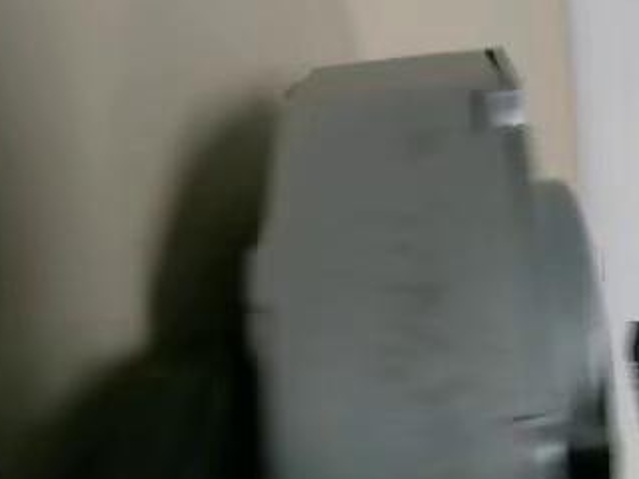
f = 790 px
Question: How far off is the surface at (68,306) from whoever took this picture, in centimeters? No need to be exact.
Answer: Looks like 8 centimeters.

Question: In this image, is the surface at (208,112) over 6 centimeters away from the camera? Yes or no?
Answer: yes

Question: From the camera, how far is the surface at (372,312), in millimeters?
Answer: It's 75 millimeters away.

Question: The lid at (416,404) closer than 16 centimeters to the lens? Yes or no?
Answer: yes

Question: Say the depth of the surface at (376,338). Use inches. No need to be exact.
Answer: Maybe 3 inches.

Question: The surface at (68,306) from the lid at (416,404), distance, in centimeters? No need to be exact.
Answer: 3 centimeters or so.

